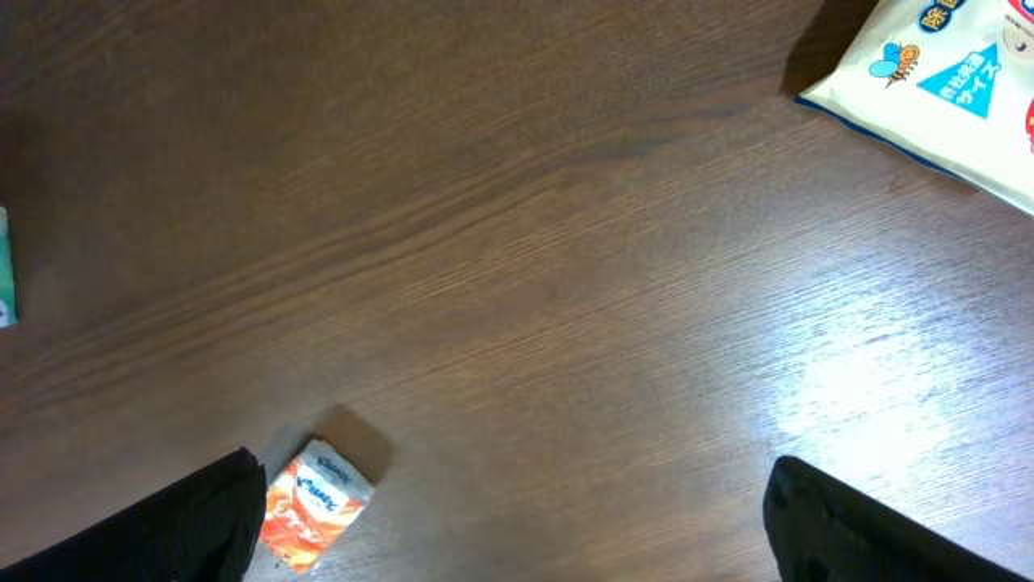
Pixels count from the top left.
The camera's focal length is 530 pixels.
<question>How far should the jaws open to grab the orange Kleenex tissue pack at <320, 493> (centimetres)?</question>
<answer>5.6</answer>
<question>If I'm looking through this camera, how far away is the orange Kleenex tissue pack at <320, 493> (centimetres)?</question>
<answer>33.4</answer>
